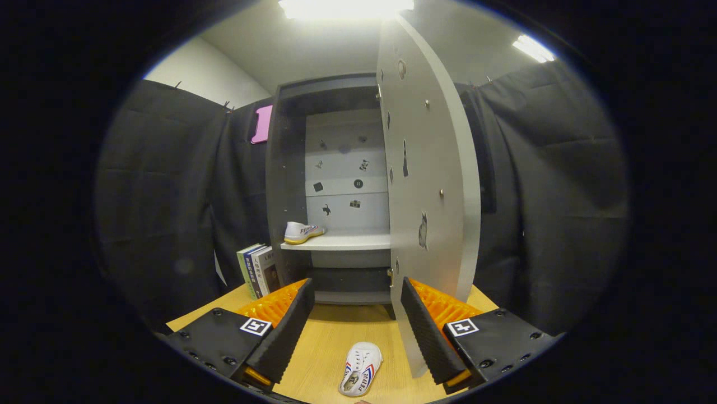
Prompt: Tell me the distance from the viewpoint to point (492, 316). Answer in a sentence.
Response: That's 0.063 metres.

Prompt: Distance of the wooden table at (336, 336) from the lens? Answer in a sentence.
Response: Its depth is about 0.392 metres.

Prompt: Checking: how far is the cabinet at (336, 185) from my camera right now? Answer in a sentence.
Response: The cabinet at (336, 185) sits about 0.713 metres away.

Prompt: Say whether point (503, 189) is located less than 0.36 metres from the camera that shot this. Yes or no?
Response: No

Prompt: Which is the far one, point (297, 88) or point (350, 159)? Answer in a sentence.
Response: Point (350, 159) sits farther back.

